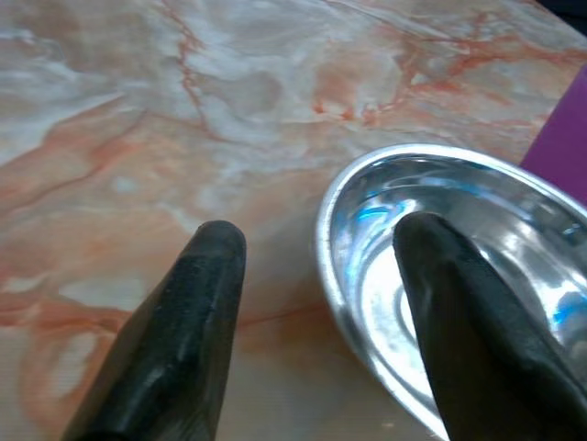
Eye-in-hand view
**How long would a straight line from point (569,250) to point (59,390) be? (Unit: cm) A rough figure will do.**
In the real scene, point (569,250) and point (59,390) are separated by 22 centimeters, point to point.

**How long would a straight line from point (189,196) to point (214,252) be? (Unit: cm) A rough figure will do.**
In the real scene, point (189,196) and point (214,252) are separated by 14 centimeters, point to point.

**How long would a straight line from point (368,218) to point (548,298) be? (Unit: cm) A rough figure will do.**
In the real scene, point (368,218) and point (548,298) are separated by 9 centimeters, point to point.

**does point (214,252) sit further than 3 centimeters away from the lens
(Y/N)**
Y

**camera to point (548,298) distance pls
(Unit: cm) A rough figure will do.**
From the lens, point (548,298) is about 18 centimeters away.

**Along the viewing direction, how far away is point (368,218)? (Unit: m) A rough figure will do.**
The distance from the camera to point (368,218) is 0.17 meters.

